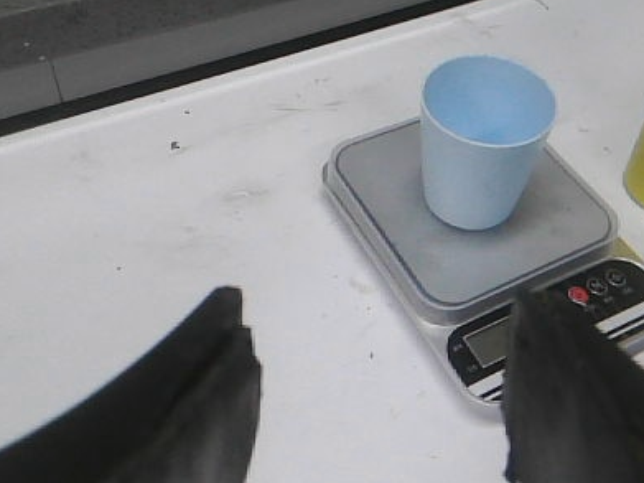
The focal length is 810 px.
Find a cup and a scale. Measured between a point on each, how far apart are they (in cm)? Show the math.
Cup: at (486, 111), depth ~ 47.9 cm
Scale: at (453, 279), depth ~ 45.3 cm
Gap across the image ~ 9.8 cm
Depth gap = 47.9 - 45.3 = 2.6 cm
Total distance = sqrt(gap across the image**2 + depth gap**2) = sqrt(9.8**2 + 2.6**2) = 10.1 cm
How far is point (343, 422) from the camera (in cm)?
42.7
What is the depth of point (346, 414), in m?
0.43
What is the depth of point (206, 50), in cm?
61.0
